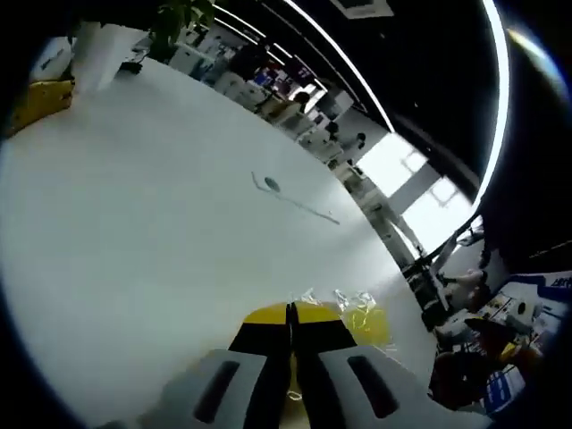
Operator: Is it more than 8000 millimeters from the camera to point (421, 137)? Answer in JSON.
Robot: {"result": false}
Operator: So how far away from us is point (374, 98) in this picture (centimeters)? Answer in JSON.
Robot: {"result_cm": 382.3}
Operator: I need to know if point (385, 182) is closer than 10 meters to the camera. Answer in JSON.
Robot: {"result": true}
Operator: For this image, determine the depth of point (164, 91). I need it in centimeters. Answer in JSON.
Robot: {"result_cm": 31.8}
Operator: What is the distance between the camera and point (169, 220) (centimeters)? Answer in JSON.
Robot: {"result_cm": 16.1}
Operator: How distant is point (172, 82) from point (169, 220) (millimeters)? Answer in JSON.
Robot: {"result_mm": 530}
